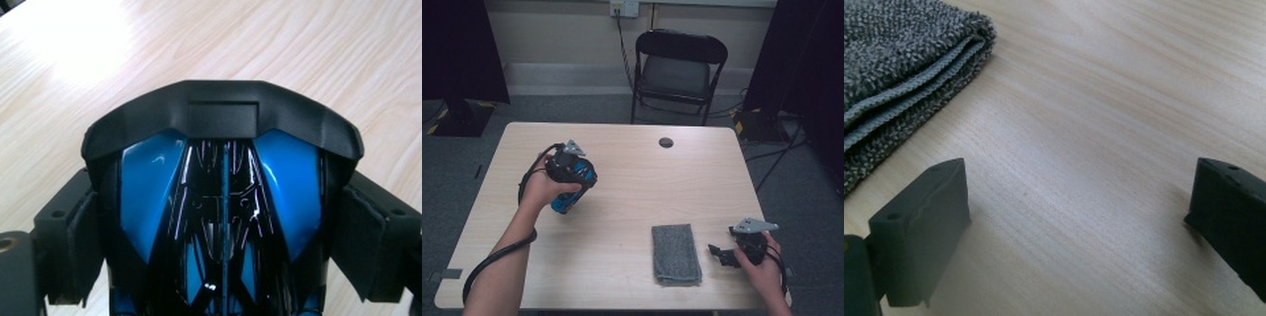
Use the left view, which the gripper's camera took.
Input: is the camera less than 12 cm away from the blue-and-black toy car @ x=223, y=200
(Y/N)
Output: Y
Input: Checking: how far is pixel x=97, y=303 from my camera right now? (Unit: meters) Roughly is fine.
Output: about 0.18 m
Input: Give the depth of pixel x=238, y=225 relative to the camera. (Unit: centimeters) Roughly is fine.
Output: about 7 cm
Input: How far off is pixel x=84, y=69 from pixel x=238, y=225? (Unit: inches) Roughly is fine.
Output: about 9 in
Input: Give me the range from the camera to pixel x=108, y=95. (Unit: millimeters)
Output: about 242 mm
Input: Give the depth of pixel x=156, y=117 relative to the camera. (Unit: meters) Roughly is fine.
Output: about 0.07 m
